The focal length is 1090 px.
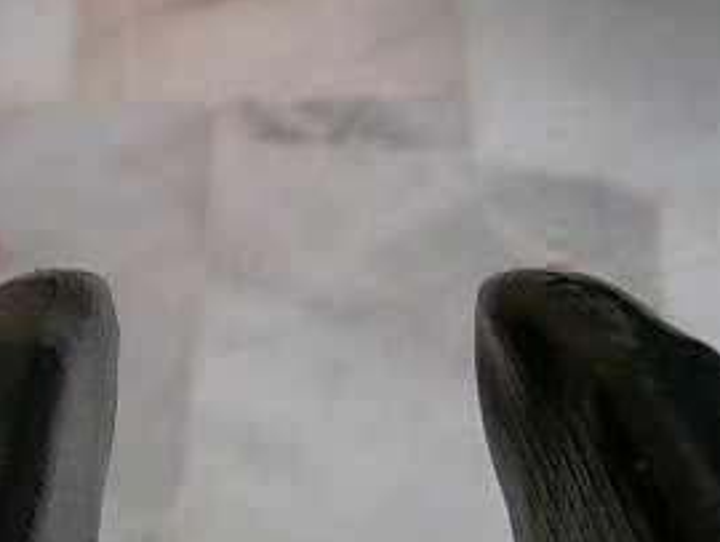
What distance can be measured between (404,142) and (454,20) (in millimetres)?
110

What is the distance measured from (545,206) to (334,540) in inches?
10.84

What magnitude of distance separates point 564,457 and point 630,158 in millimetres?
749

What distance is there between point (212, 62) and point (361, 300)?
0.762 ft

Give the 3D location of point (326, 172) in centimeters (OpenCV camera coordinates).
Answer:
(-2.6, -7.5, 82.3)

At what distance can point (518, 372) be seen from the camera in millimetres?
93

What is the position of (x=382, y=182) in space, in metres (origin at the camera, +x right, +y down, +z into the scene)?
(0.015, -0.066, 0.815)

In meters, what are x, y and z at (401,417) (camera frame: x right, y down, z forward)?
(0.026, 0.099, 0.758)

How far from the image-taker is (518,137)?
2.681 ft

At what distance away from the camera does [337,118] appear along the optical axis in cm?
83.5

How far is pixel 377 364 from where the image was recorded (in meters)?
0.772

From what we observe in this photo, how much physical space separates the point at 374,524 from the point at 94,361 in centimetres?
66.7

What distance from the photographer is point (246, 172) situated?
32.68 inches

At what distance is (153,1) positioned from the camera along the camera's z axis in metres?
0.880

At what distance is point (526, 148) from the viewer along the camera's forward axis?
0.813 meters

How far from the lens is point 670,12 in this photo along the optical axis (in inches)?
33.20

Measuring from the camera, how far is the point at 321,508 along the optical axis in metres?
0.746
